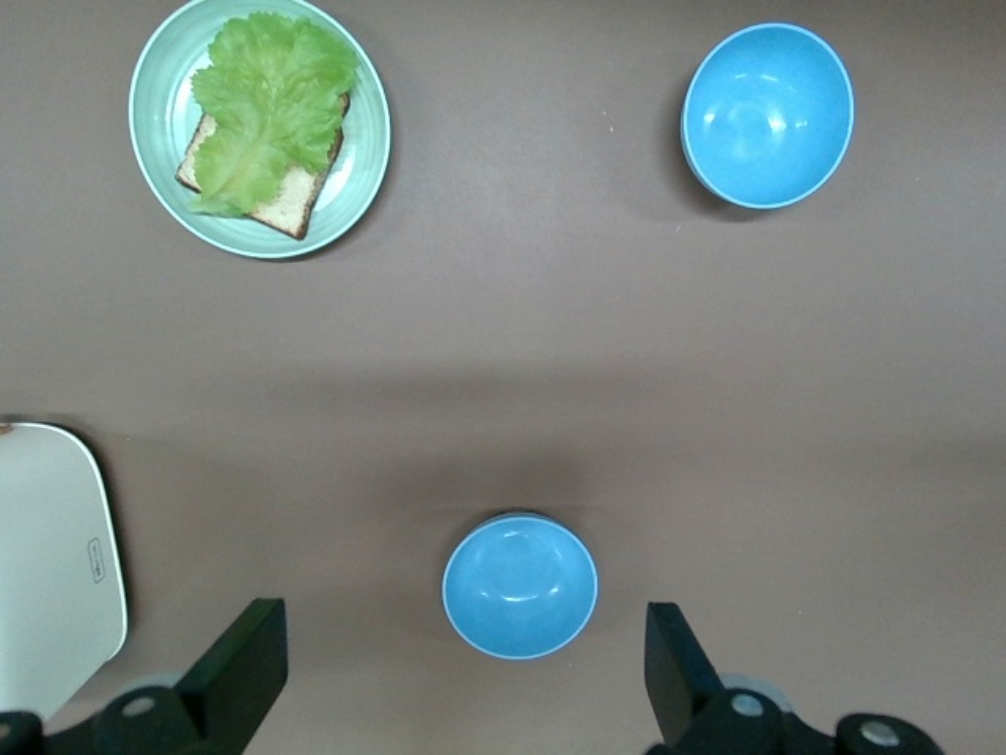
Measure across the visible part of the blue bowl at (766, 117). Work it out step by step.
Actual size ≈ 13.0 cm
Edges: (682, 116), (852, 116)
Size in the image = 852 - 682 = 170 px
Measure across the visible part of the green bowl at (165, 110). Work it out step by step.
Actual size ≈ 20.1 cm
Edges: (131, 129), (390, 129)
Size in the image = 390 - 131 = 259 px
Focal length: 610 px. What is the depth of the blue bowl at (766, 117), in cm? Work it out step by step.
Depth = focal length × actual size / size in the image = 610 × 13.0 / 170 = 46.6 cm
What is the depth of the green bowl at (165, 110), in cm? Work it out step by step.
Depth = focal length × actual size / size in the image = 610 × 20.1 / 259 = 47.3 cm
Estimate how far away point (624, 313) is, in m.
0.540
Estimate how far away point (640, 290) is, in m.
0.537
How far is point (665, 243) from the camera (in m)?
0.530
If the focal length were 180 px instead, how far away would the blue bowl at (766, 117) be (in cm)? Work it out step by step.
Depth = focal length × actual size / size in the image = 180 × 13.0 / 170 = 13.8 cm
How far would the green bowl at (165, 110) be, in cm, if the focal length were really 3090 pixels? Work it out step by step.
Depth = focal length × actual size / size in the image = 3090 × 20.1 / 259 = 239.8 cm
